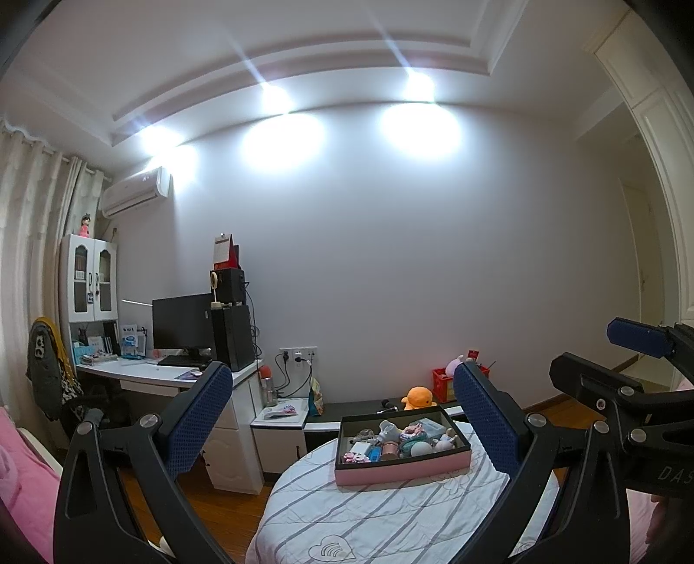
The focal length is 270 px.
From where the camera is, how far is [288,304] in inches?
66.49

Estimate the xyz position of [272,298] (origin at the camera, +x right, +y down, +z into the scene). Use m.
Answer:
(-0.443, 0.083, 1.697)

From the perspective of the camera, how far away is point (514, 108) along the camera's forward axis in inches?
64.68

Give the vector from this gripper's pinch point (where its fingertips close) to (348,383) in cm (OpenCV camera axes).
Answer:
(5.2, 59.3, 150.8)

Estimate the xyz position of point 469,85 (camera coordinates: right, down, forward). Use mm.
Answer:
(1010, -1572, 1475)

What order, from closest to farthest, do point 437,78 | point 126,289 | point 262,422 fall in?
point 262,422
point 437,78
point 126,289

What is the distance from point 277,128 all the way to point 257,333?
155.3 cm

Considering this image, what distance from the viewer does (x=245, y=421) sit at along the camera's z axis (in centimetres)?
123.6

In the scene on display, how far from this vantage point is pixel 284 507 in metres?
0.35

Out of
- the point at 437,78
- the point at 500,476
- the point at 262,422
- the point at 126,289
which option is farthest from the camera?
the point at 126,289

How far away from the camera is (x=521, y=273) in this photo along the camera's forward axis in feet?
5.34

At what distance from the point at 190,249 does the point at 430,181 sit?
71.25 inches

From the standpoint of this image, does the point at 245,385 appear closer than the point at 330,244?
Yes

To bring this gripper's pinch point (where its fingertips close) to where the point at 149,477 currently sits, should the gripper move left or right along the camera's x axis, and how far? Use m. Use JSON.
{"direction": "left", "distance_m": 0.048}

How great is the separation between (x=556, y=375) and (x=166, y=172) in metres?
2.50

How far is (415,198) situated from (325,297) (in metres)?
0.89

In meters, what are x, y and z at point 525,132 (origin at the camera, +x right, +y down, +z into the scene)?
(1.667, -1.385, 1.683)

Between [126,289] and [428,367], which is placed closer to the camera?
[428,367]

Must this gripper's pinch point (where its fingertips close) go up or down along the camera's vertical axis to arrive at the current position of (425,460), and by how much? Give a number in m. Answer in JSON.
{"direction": "down", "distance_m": 0.306}

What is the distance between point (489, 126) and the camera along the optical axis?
1704mm

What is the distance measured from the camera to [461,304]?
1.64 m

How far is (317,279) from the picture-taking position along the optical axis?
1.69m

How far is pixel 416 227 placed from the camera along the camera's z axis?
5.519ft

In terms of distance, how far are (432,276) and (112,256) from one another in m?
2.68

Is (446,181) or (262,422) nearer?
(262,422)

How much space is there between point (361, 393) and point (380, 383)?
5.31 inches

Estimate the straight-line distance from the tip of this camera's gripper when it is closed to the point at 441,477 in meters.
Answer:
0.48
